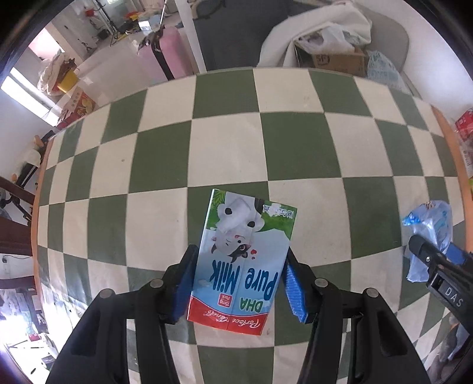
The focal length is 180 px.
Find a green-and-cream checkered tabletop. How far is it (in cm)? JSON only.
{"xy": [225, 148], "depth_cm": 17.4}
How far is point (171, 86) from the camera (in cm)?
20.2
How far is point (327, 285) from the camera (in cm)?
7.2
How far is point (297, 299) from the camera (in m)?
0.074
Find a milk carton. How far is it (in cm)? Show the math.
Location: (242, 260)
Edge pixels: (198, 254), (281, 272)
Span in the image = √((281 - 198)² + (272 - 254)²) = 85 px
Real span ≈ 4.8 cm
Depth = focal length · real span / span in the image = 180 · 4.8 / 85 = 10.2 cm
